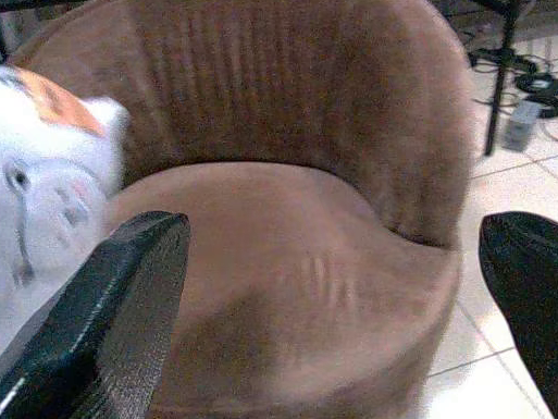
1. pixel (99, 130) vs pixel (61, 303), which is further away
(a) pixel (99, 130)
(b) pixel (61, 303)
a
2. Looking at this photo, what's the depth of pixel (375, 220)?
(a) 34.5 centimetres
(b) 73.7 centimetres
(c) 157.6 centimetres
b
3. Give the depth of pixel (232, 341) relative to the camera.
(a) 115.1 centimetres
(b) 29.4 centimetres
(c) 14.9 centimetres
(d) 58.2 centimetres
d
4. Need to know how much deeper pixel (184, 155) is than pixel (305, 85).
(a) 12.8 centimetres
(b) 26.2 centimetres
a
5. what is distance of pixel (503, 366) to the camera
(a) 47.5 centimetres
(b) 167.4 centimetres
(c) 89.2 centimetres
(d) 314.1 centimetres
c
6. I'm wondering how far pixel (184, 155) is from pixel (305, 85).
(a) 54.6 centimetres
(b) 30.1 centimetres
b
